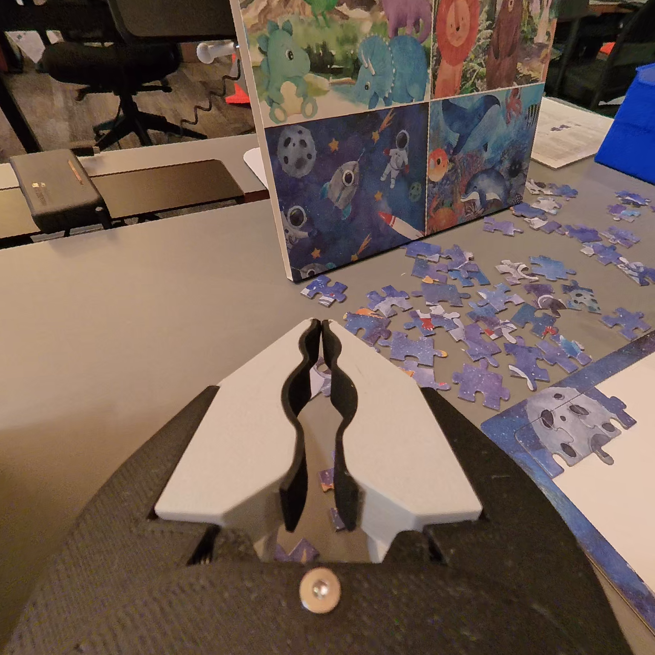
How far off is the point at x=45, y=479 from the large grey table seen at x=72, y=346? 9.5 centimeters
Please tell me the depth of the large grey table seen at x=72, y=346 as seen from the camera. 23.7 centimeters
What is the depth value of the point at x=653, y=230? 39.3 centimeters
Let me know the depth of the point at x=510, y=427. 21.3 centimeters
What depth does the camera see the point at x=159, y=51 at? 169.4 centimeters
